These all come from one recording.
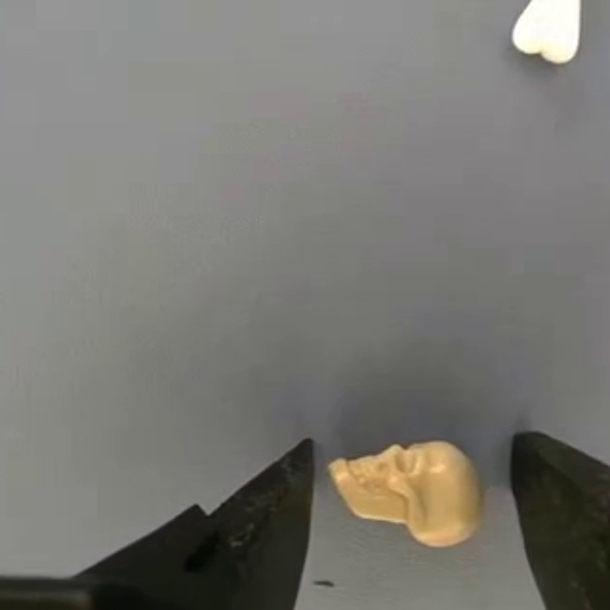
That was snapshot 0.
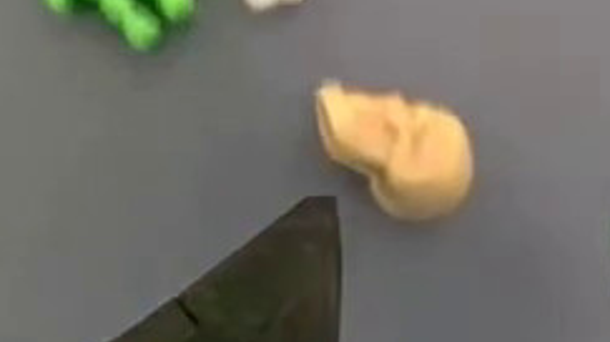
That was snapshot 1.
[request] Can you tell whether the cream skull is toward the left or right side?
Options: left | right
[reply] right
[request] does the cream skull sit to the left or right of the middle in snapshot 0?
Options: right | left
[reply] right
